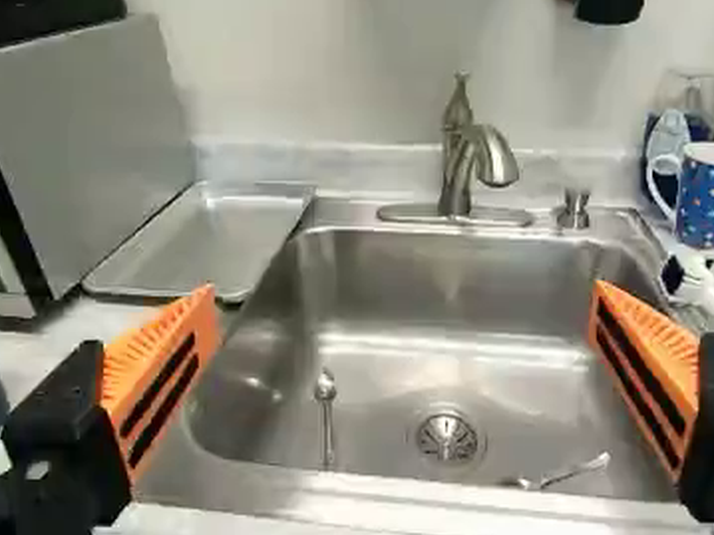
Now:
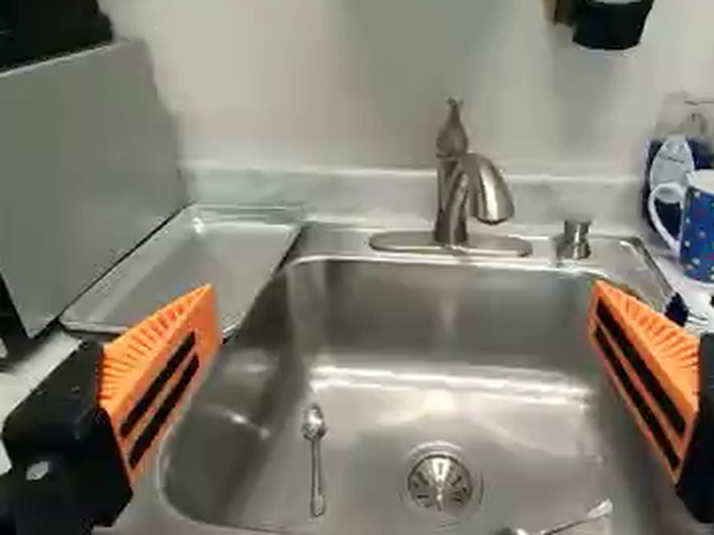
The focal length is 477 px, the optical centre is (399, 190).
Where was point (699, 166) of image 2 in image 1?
[695, 138]
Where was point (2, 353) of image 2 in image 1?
[30, 313]
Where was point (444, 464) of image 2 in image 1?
[450, 422]
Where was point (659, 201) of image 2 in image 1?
[656, 173]
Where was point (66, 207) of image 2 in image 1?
[87, 176]
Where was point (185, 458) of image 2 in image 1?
[209, 407]
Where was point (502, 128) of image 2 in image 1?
[505, 103]
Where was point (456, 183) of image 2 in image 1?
[461, 156]
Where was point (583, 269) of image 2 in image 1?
[583, 238]
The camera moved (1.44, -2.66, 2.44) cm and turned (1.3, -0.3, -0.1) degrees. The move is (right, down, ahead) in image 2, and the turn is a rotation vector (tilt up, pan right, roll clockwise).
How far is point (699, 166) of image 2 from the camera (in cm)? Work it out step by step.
In image 1: (695, 138)
Lens distortion: small
With the camera's turn undone = (695, 138) rotated by (-1.3, 0.3, 0.1) degrees = (698, 149)
Shift in y = 149 − 166 = -17 px
Pixels from centre = 149 − 190 = -41 px
Depth = (focal length × move down − pixels from centre × move ahead) ÷ shift = (477 × (-2.66) − (-41) × 2.44) ÷ (-17) = (-1268.82 − (-100.04)) ÷ (-17) = -1168.78 ÷ (-17) = 68.8 cm
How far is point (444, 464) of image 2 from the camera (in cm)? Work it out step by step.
In image 1: (450, 422)
Lens distortion: small
With the camera's turn undone = (450, 422) rotated by (-1.3, 0.3, 0.1) degrees = (453, 436)
Shift in y = 436 − 464 = -28 px
Pixels from centre = 436 − 190 = 246 px
Depth = (focal length × move down − pixels from centre × move ahead) ÷ shift = (477 × (-2.66) − 246 × 2.44) ÷ (-28) = (-1268.82 − 600.24) ÷ (-28) = -1869.06 ÷ (-28) = 66.8 cm
